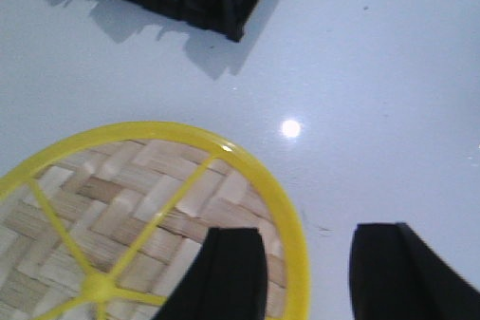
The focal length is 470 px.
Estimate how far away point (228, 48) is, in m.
0.501
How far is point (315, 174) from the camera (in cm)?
44.1
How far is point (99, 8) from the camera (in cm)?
52.2
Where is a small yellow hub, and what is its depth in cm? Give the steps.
Location: (98, 287)
Edges: (81, 287), (115, 287)
Apparent size = 115 - 81 = 34 px
True size ≈ 1.7 cm
Distance = focal length · true size / apparent size = 470 · 1.7 / 34 = 23.5 cm
